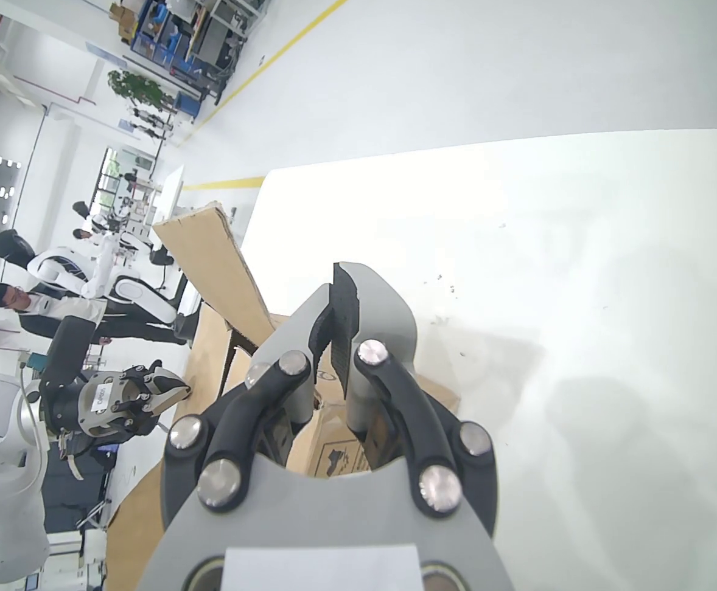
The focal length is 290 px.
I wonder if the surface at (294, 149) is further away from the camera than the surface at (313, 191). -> yep
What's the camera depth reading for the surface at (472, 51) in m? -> 1.092 meters
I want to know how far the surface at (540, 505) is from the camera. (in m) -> 0.213 meters
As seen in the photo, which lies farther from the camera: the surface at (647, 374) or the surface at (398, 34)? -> the surface at (398, 34)
